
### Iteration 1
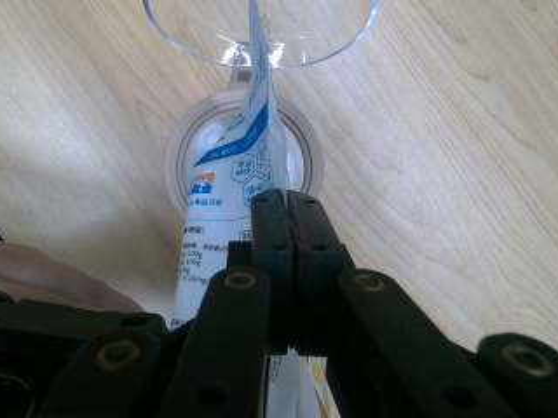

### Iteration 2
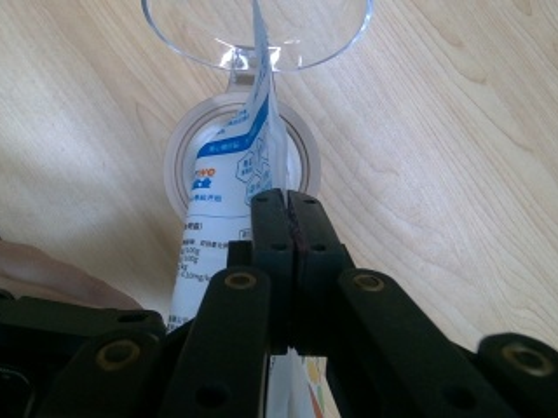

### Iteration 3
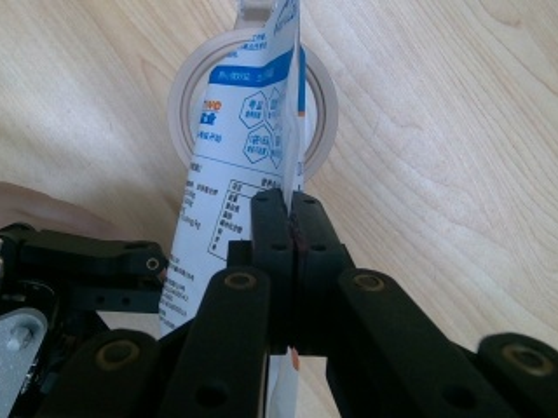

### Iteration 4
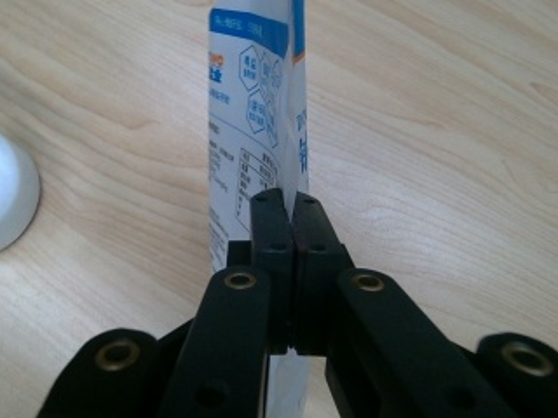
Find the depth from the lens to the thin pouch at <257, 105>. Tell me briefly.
Approximately 0.123 meters.
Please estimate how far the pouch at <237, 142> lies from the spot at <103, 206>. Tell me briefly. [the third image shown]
Roughly 0.164 meters.
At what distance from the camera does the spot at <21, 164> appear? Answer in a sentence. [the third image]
I'd say 0.254 meters.
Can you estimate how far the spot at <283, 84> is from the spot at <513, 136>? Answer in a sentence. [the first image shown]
That's roughly 0.180 meters.
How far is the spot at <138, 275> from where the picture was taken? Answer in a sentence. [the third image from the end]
It's about 0.274 meters away.
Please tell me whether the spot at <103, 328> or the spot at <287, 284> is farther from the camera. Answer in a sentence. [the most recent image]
The farther one is the spot at <103, 328>.
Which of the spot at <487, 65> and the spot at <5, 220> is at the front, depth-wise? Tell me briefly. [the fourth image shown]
The spot at <5, 220>, it seems.
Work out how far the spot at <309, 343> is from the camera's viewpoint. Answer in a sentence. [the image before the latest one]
The spot at <309, 343> sits about 0.085 meters away.
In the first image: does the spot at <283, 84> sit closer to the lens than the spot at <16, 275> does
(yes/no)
No.
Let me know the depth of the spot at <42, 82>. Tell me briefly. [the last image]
0.237 meters, roughly.
